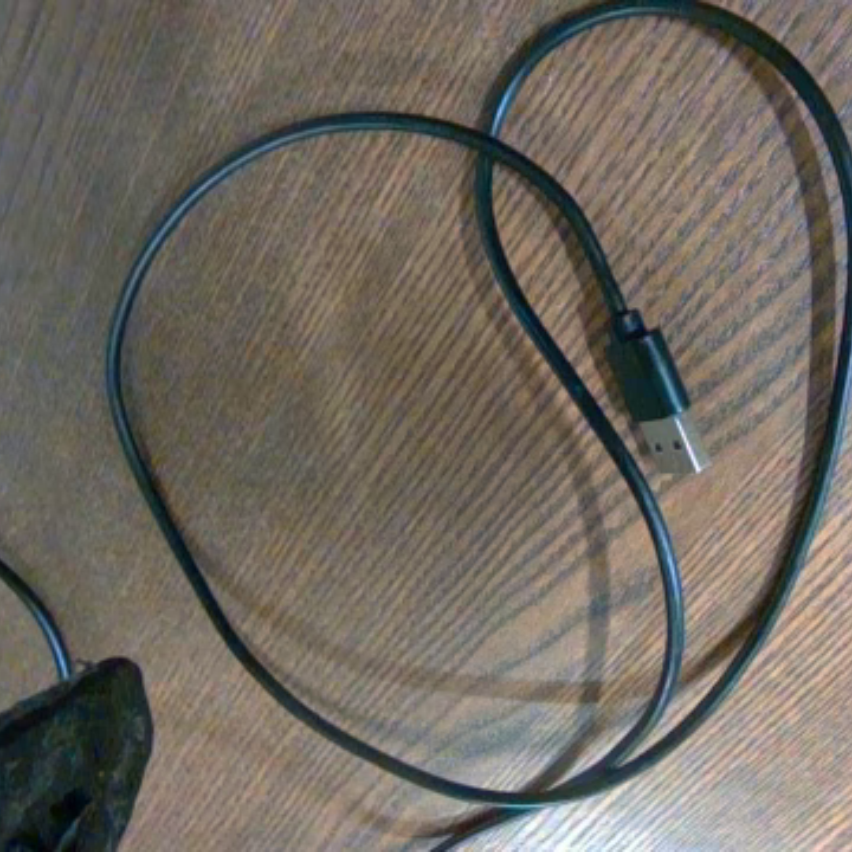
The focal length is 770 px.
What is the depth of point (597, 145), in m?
0.152
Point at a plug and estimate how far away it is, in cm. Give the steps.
Pixel: (654, 391)
Edges: (625, 314), (683, 474)
Apparent span = sqrt((683 - 625)^2 + (474 - 314)^2) = 170 px
True span: about 3.6 cm
Distance = focal length * true span / apparent span = 770 * 3.6 / 170 = 16.3 cm
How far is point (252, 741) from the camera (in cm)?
21.2
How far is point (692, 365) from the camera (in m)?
0.159
